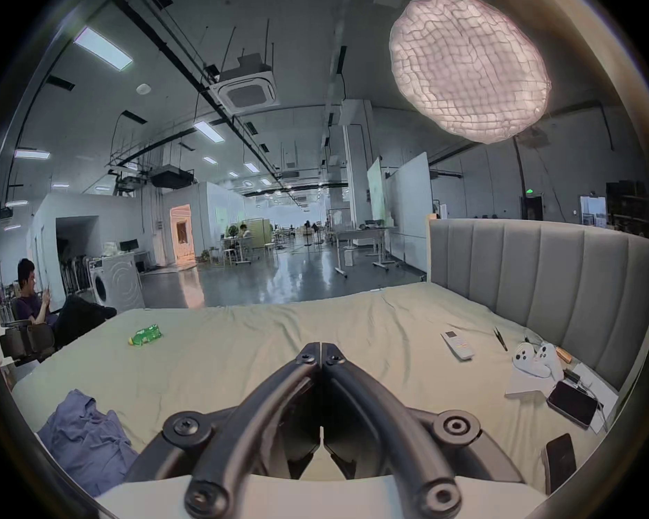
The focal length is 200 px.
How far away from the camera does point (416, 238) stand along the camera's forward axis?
292.9 centimetres

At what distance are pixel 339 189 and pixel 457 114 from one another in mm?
6577

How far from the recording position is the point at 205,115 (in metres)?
3.425

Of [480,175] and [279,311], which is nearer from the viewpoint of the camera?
[279,311]

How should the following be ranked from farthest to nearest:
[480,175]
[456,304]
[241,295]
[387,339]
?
[480,175]
[241,295]
[456,304]
[387,339]

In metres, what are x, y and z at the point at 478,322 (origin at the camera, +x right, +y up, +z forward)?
(0.546, -0.219, 0.534)

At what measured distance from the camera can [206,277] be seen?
4059 mm

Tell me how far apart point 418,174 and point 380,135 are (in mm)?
4636

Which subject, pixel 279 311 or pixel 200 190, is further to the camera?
pixel 200 190

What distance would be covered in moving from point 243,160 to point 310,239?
4.029 metres

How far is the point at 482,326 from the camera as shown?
0.502 meters

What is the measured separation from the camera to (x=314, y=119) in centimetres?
565.2

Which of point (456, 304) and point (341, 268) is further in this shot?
point (341, 268)

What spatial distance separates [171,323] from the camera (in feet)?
2.407

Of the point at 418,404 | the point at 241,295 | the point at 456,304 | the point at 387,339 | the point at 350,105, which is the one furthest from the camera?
the point at 350,105

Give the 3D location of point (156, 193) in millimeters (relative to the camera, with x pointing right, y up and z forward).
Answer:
(-6290, 2490, 5349)

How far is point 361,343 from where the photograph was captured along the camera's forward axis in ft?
1.850

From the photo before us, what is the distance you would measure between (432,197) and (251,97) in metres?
3.330

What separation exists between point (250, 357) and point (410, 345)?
481 mm

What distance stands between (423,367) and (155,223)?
8304 mm

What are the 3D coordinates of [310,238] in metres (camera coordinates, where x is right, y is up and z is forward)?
(-0.508, 0.751, 7.001)

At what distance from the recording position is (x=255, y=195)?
6750mm

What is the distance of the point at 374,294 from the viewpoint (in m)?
0.972
